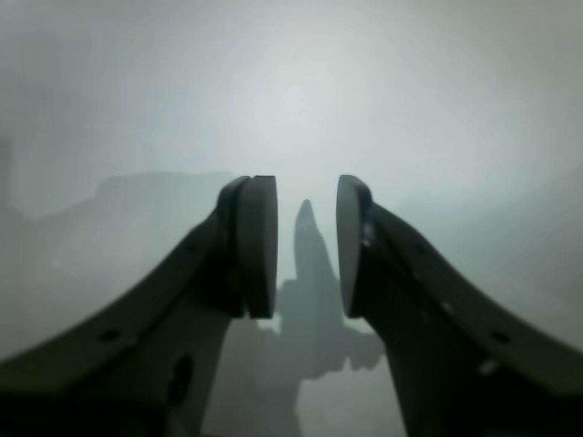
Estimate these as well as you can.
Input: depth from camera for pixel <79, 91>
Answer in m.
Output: About 0.157 metres.
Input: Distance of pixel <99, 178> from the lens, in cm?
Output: Around 16.5 centimetres.
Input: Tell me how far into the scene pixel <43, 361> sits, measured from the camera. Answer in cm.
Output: 5.1 centimetres or so.
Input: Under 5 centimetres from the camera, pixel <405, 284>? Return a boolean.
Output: false
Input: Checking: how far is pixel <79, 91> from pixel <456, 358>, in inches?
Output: Close to 7.0 inches.
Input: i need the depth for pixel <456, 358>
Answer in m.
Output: Approximately 0.054 metres.
